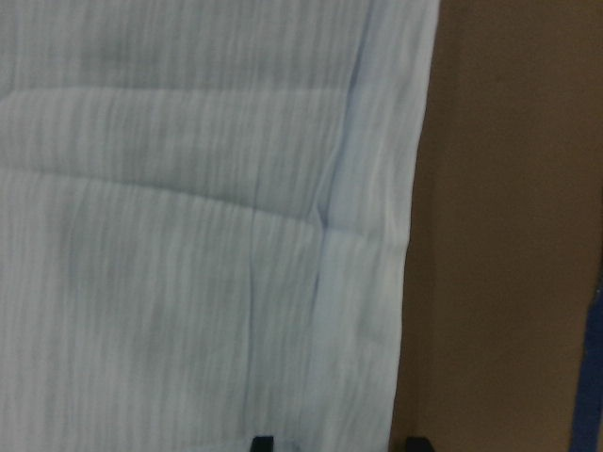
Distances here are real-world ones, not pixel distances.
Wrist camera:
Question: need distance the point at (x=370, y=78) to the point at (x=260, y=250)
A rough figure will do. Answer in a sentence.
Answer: Between the point at (x=370, y=78) and the point at (x=260, y=250), the distance is 7 centimeters.

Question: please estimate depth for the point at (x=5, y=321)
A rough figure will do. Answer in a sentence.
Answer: The point at (x=5, y=321) has a depth from the camera of 15 centimeters.

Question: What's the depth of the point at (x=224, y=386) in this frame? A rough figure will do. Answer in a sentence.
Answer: Seen from the camera, the point at (x=224, y=386) lies at a depth of 15 centimeters.

